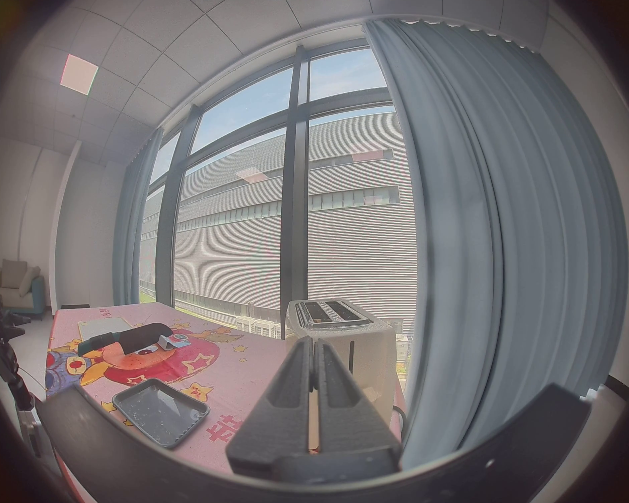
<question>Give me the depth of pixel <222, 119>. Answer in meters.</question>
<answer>1.366 meters</answer>
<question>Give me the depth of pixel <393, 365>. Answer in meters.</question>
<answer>0.171 meters</answer>
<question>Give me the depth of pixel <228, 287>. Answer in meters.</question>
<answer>1.079 meters</answer>
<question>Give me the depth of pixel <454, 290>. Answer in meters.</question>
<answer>0.416 meters</answer>
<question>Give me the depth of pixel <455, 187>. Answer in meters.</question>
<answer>0.427 meters</answer>
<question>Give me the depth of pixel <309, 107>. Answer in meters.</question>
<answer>0.952 meters</answer>
